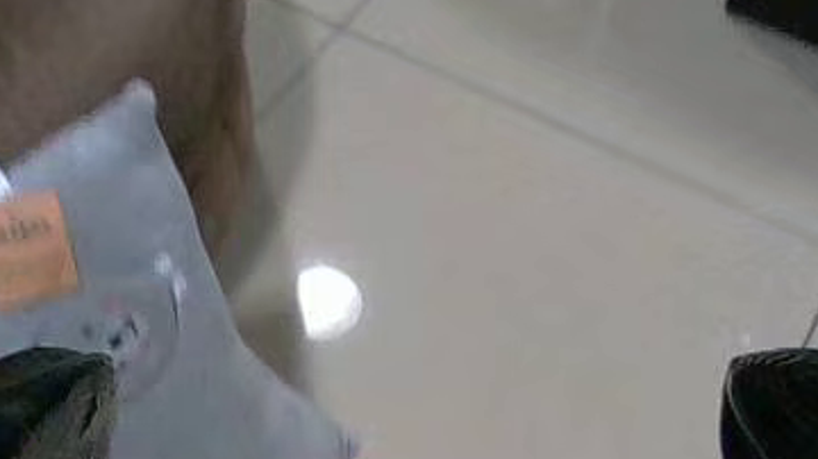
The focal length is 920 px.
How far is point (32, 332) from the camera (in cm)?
44.0
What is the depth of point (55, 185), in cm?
44.1
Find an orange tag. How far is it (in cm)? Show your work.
Location: (19, 232)
Opposite edges: (9, 198), (36, 301)
Apparent size = sqrt((36 - 9)^2 + (301 - 198)^2) = 106 px
Actual size ≈ 5.0 cm
Distance = focal length * actual size / apparent size = 920 * 5.0 / 106 = 43.4 cm
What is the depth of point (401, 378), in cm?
81.2
